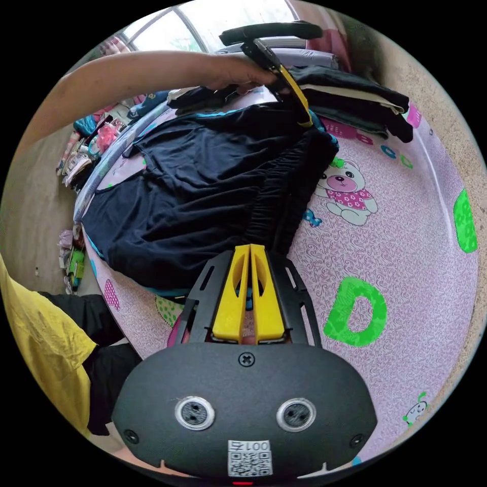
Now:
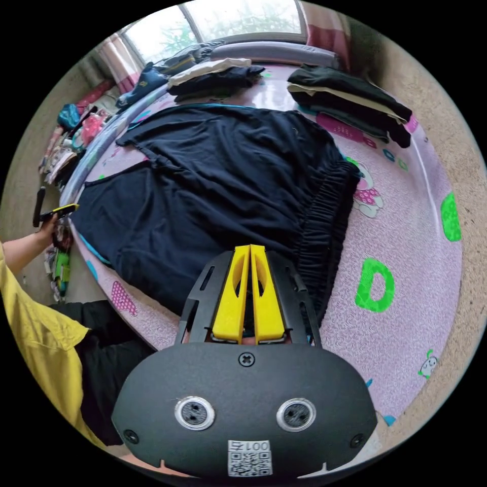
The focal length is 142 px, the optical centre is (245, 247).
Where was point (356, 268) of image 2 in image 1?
[330, 289]
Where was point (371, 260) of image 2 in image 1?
[353, 279]
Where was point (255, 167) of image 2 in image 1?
[224, 171]
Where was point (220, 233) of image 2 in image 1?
[180, 237]
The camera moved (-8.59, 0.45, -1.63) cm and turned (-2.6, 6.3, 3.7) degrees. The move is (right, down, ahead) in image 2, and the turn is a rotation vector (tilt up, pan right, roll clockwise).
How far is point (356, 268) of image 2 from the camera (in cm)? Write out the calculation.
In image 1: (330, 289)
Lens distortion: too large to triangulate
Depth by eye: about 18.0 cm
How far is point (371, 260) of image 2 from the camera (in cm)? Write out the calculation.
In image 1: (353, 279)
Lens distortion: too large to triangulate
Depth by eye: about 17.8 cm
